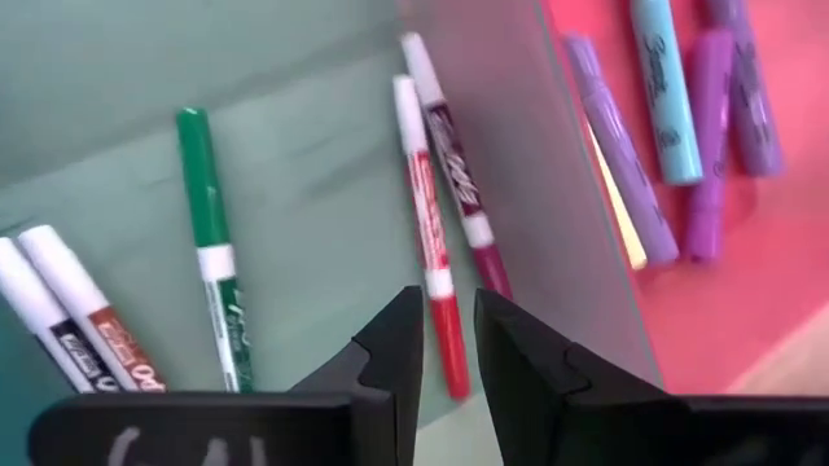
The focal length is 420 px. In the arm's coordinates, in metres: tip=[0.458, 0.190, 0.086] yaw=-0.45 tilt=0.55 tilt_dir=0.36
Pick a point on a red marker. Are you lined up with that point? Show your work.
Red marker: at (428, 233)
Where the gripper would land: (381, 291)
Gap right in the image ≈ 0.017 m
Gap up in the image ≈ 0.023 m
Image right, in the arm's axes = (cos(yaw), sin(yaw)) = (cos(-0.45), sin(-0.45)) = (0.900, -0.435)
Image up, in the arm's axes = (-sin(yaw), cos(yaw)) = (0.435, 0.900)
Move = gap right * image right + gap up * image up = 0.017 * (0.900, -0.435) + 0.023 * (0.435, 0.900) = (0.025, 0.013) m
Target = tip + move = (0.458, 0.190) + (0.025, 0.013) = (0.483, 0.203) m
Length of the move = sqrt(0.025^2 + 0.013^2) = 0.028 m
Lined up (within 0.02 m)? 0.028 >= 0.02, so no
